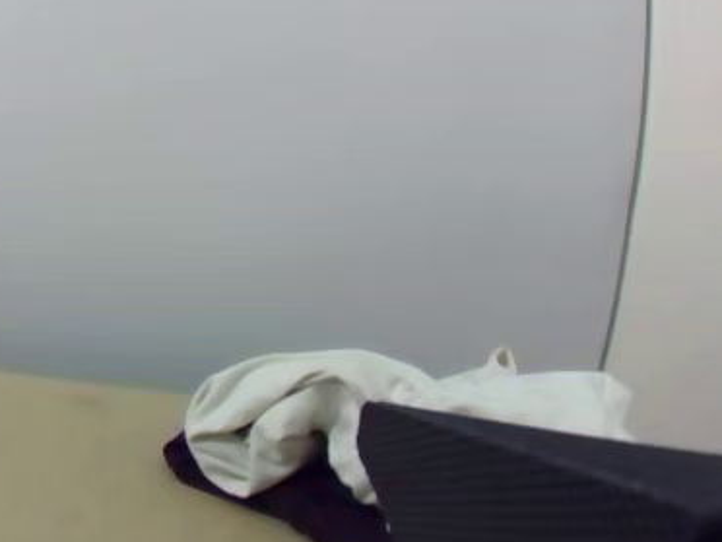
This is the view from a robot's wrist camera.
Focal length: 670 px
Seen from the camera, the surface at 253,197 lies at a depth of 605 mm.
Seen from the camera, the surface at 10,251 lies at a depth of 534 mm.
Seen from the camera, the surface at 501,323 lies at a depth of 731 mm.
